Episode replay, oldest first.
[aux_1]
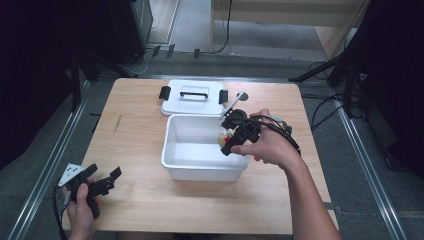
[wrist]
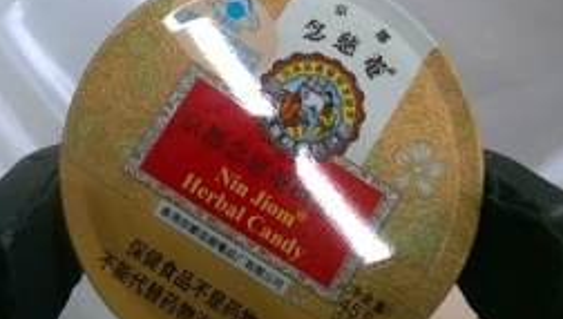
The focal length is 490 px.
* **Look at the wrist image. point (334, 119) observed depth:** 7.0cm
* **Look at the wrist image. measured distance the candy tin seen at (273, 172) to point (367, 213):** 1.4cm
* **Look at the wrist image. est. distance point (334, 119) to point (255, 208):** 1.7cm
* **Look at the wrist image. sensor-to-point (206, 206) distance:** 6.7cm
